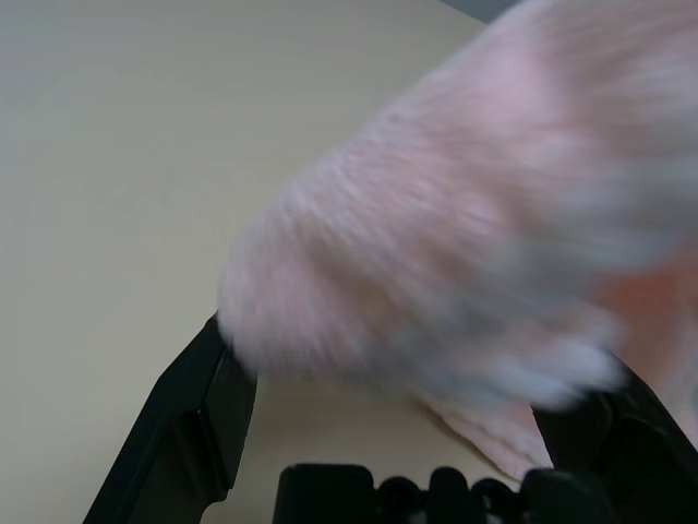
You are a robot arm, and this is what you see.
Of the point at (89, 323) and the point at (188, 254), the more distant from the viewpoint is the point at (188, 254).
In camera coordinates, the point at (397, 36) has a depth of 63.9cm.
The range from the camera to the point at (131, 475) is 6.2cm.
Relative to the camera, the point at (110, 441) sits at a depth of 16.5cm.
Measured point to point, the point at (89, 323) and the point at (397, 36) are 60.5cm apart.
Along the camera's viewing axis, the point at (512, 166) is 9.1cm out.
